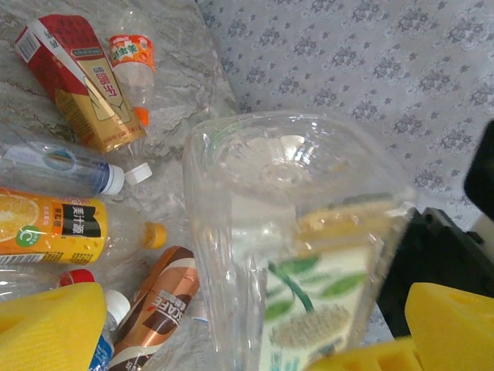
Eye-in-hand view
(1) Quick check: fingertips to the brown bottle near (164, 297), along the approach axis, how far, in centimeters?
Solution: roughly 16.0 centimeters
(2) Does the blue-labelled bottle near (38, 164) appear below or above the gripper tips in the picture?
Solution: above
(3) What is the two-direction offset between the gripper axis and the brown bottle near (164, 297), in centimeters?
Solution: left by 9.2 centimeters, down by 16.5 centimeters
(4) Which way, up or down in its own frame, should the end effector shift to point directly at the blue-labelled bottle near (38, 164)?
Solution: down
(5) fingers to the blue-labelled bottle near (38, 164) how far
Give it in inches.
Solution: roughly 11.8 inches
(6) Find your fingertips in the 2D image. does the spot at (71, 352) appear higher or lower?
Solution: lower
